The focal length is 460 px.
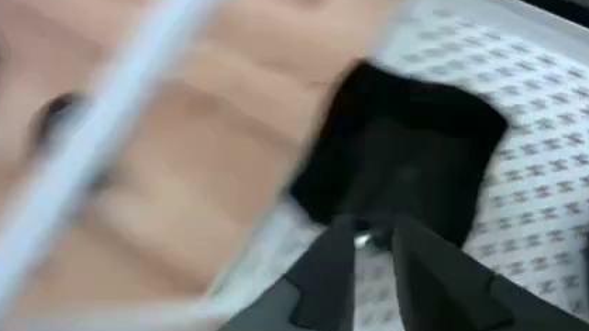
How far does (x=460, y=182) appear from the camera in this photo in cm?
23.2

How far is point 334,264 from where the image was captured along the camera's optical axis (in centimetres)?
7.9

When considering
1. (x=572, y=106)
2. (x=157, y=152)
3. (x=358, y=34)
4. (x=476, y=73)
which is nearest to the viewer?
(x=572, y=106)

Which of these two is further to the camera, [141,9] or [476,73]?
[141,9]

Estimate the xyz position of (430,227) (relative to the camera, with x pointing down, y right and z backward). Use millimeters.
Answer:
(32, 70, -230)

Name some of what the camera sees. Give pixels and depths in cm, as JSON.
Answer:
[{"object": "plates", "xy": [402, 158], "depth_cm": 24.2}]

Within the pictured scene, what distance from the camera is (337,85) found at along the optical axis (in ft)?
0.882

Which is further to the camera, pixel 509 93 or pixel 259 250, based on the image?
pixel 259 250

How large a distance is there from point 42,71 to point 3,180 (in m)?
0.084

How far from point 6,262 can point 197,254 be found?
0.161m

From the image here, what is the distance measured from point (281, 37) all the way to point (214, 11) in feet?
0.180

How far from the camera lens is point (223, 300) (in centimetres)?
26.1

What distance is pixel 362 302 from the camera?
0.784 feet

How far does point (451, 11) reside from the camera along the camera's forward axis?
0.257 metres

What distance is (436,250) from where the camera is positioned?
0.273 ft

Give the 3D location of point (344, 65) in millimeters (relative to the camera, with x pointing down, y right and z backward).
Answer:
(-60, 31, -275)

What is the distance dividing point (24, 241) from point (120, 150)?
202 millimetres

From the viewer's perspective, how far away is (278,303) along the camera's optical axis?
66mm
